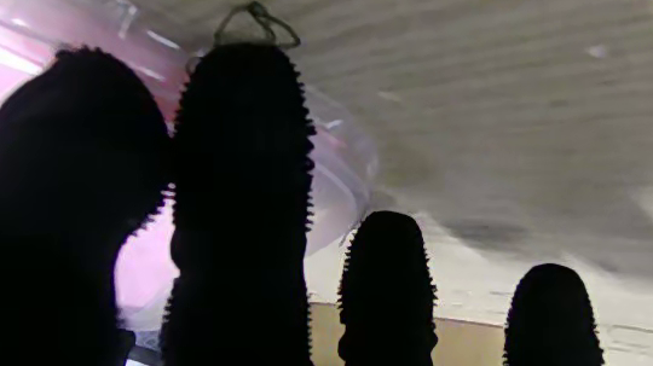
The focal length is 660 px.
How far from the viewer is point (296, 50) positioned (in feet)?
0.308

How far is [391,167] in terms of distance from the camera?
0.125 meters

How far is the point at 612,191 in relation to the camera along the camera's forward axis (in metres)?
0.110

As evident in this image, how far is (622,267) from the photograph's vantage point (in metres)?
0.144

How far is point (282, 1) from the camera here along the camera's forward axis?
8.3 centimetres

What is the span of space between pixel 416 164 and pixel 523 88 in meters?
0.036

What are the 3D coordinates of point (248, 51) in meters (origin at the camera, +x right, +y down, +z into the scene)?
(-0.011, -0.018, 0.092)

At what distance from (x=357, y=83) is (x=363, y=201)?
5.0 cm

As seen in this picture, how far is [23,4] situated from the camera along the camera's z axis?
0.102m

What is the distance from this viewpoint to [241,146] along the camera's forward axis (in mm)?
88

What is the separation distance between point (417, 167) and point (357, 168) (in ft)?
0.044

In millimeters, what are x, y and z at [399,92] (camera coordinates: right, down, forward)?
(11, -13, 97)

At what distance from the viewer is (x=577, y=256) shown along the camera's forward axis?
0.475 ft

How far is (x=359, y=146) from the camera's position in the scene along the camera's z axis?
120 mm

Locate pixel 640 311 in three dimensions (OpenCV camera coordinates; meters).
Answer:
(0.084, 0.034, 0.174)

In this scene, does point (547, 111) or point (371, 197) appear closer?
point (547, 111)

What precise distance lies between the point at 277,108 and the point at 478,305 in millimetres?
146

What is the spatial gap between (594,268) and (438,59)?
0.088 meters
